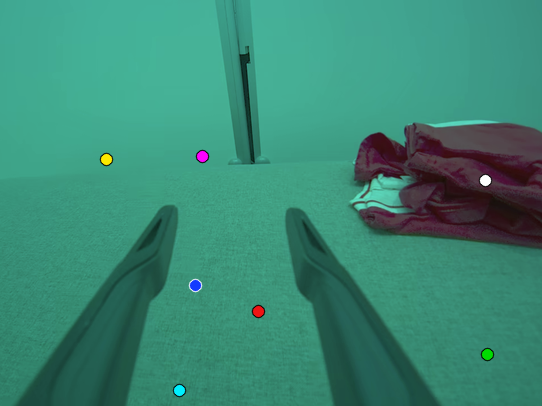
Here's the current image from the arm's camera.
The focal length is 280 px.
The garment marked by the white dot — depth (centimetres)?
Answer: 23.4
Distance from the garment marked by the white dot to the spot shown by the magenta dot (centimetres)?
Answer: 59.8
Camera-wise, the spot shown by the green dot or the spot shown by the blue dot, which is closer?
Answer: spot shown by the green dot
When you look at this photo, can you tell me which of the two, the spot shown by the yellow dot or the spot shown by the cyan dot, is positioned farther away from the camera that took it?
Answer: spot shown by the yellow dot
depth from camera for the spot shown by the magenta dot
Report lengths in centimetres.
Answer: 70.9
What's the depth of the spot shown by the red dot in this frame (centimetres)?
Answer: 19.7
